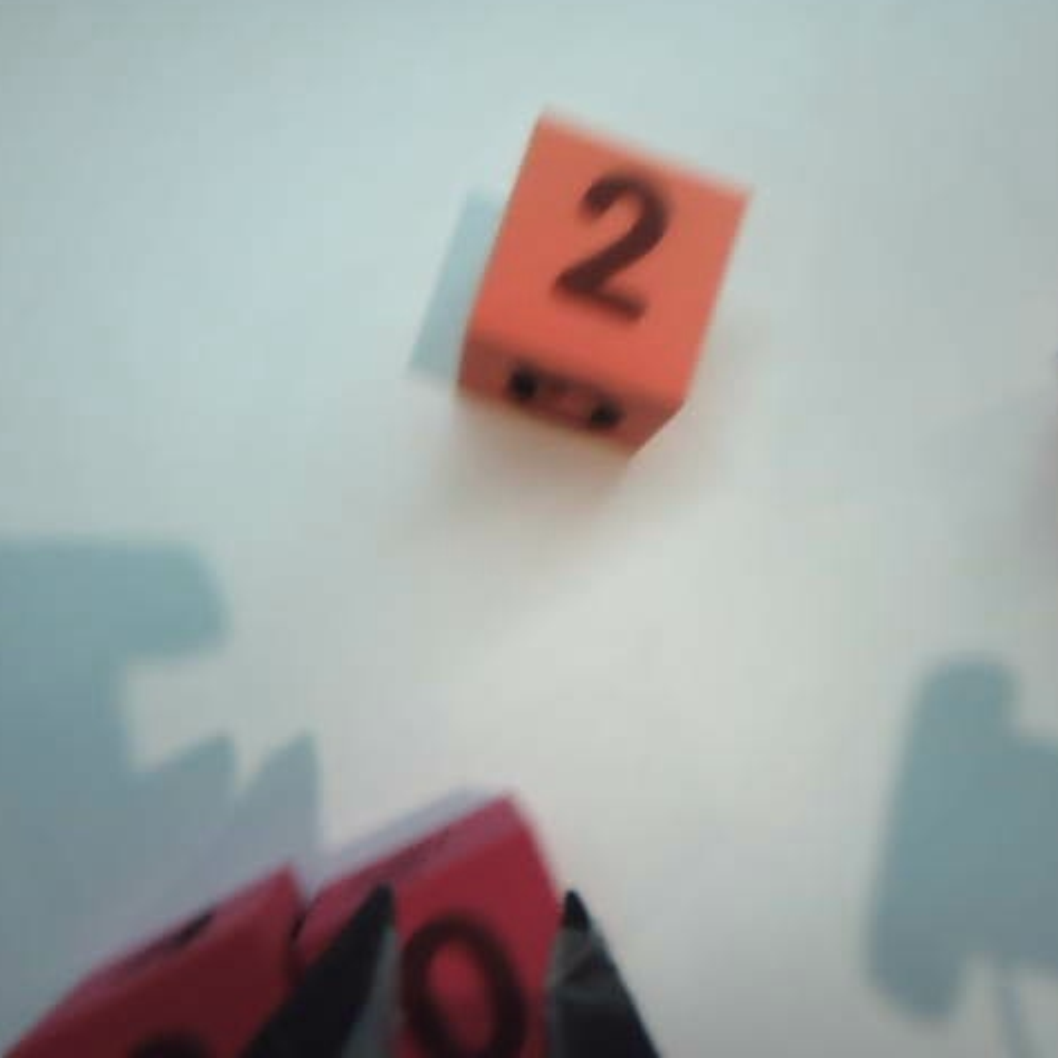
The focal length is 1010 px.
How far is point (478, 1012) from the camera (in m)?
0.199
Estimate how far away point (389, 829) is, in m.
0.249
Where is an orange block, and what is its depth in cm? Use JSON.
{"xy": [592, 309], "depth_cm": 22.1}
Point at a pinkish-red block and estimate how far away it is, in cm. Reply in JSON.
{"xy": [478, 911], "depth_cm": 20.1}
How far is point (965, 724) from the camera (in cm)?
27.5
